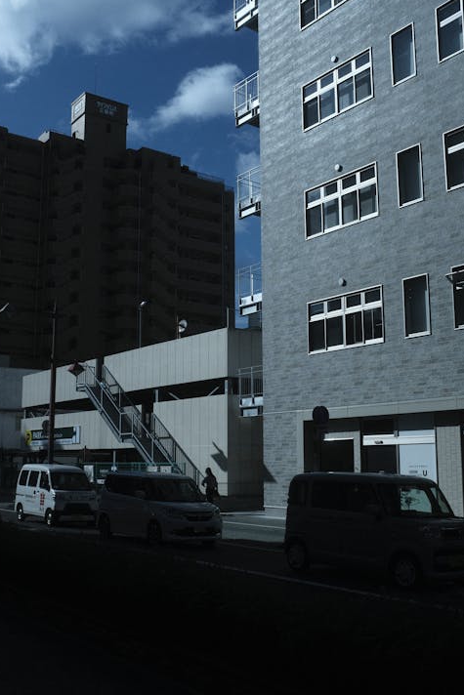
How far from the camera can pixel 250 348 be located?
3725 centimetres

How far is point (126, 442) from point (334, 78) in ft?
70.8

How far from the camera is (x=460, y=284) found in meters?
22.0

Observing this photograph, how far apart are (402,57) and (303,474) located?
53.4 feet

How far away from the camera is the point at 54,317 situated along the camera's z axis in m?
35.1

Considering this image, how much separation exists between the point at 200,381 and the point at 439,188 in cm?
1913

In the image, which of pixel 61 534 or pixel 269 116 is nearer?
pixel 61 534

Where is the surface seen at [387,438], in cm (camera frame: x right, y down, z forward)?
(489, 288, 2428)

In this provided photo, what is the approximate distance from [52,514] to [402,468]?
35.1 feet

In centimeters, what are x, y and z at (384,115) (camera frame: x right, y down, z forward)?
(500, -762, 2525)

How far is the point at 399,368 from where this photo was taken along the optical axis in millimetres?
23709

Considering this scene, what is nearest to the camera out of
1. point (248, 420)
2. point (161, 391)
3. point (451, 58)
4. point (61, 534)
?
point (61, 534)

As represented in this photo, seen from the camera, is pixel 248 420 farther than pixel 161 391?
No

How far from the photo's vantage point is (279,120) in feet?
98.4

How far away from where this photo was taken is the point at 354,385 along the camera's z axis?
25.2 meters

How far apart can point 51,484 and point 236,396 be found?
13.3 meters

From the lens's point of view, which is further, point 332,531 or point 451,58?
point 451,58

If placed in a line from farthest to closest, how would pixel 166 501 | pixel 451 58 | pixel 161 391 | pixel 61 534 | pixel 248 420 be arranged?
1. pixel 161 391
2. pixel 248 420
3. pixel 451 58
4. pixel 166 501
5. pixel 61 534

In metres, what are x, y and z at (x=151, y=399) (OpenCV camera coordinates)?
(-4.78, 3.12, 45.97)

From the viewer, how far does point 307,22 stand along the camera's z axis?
29166mm

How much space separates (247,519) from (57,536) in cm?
1615

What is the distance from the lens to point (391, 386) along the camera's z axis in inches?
940

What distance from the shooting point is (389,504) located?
1276 cm
